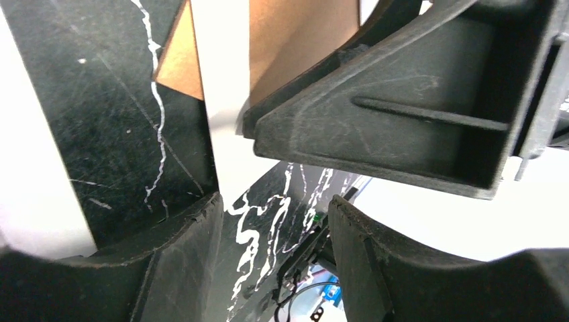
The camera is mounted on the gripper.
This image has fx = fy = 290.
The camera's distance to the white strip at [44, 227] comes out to 8.4 cm.
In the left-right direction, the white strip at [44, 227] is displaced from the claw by 6.6 cm to the left.
